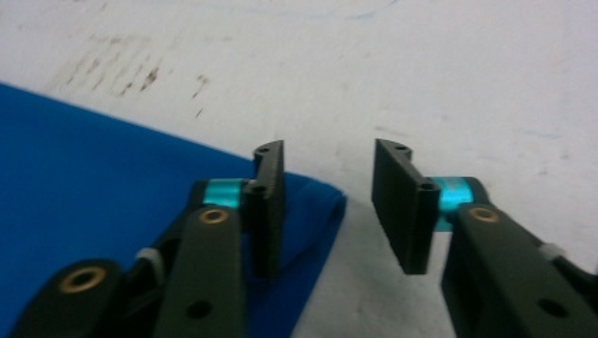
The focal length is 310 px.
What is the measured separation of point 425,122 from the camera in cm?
12.4

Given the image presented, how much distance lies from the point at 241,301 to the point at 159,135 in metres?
0.117

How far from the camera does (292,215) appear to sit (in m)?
0.096

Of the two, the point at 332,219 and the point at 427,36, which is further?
the point at 427,36

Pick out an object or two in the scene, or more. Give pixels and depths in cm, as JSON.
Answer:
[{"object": "cloth", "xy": [315, 204], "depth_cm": 9.7}, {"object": "stained white mat", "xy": [458, 84], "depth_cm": 13.0}]

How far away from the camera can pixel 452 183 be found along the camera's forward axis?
0.263 feet

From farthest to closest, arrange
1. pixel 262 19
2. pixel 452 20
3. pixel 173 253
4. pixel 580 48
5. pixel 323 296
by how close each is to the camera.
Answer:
pixel 262 19 > pixel 452 20 > pixel 580 48 > pixel 323 296 > pixel 173 253

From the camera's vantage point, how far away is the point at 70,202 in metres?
0.125

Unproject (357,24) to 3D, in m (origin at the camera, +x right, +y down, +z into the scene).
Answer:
(0.030, -0.074, 0.158)

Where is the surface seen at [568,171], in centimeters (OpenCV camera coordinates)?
(9.3, 0.1, 10.5)

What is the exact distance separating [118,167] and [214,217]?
88 millimetres

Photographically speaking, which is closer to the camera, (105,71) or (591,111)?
(591,111)

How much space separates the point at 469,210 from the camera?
0.230 feet

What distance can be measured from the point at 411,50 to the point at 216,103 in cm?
9.6

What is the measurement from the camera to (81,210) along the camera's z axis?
4.74 inches

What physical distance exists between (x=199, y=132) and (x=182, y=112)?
0.017m

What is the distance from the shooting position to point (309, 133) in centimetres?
13.1

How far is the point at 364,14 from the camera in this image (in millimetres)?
160
